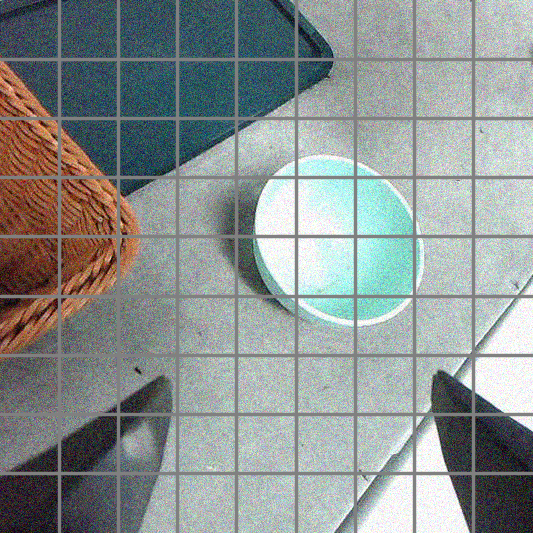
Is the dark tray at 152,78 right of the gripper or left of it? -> left
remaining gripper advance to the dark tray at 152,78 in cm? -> 29.7
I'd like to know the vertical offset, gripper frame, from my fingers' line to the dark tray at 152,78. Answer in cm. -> up: 7.1
